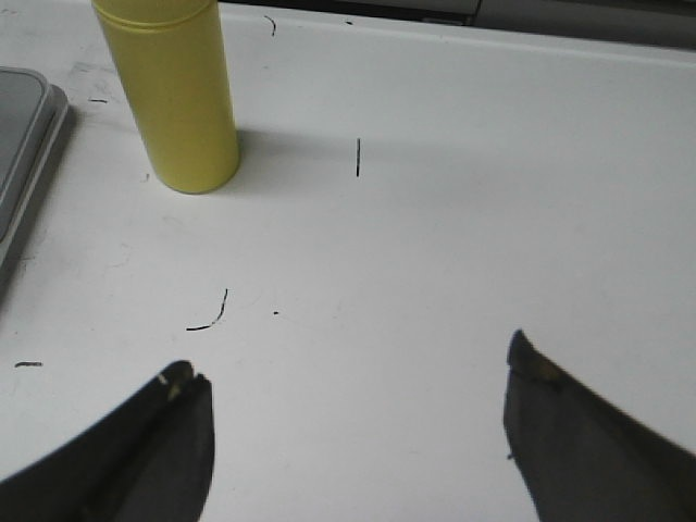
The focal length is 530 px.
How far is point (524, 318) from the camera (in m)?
0.365
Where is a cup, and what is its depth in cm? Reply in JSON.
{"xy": [165, 42], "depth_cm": 27.4}
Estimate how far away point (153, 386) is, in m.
0.098
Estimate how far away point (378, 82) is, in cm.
46.6
